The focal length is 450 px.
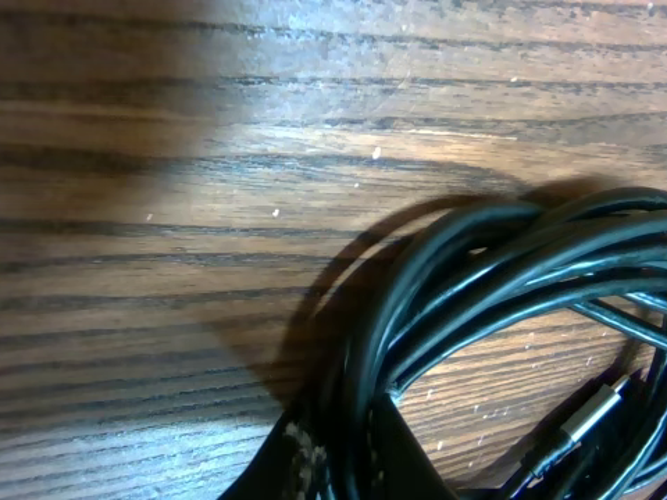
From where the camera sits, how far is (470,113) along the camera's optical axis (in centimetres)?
8.0

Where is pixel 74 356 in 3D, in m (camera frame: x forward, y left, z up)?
(0.073, 0.041, -0.017)

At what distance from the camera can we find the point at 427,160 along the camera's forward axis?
0.081 metres

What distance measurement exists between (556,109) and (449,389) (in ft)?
0.231

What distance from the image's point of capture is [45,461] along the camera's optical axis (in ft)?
0.261

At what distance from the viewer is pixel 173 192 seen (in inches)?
2.64

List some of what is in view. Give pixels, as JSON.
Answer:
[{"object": "cables", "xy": [531, 278]}]

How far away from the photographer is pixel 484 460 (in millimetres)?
137

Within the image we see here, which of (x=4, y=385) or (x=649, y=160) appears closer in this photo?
(x=4, y=385)

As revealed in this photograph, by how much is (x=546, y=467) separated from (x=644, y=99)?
11.5cm

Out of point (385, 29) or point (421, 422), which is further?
point (421, 422)

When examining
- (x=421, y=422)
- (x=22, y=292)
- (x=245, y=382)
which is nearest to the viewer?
(x=22, y=292)

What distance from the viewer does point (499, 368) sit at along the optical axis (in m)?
0.118

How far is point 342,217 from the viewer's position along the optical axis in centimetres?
8.0

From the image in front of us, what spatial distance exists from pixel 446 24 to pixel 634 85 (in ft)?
0.162

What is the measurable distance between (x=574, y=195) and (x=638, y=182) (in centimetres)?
2.1

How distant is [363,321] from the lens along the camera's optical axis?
0.086 meters

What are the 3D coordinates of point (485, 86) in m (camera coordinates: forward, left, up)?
(0.078, -0.027, 0.029)
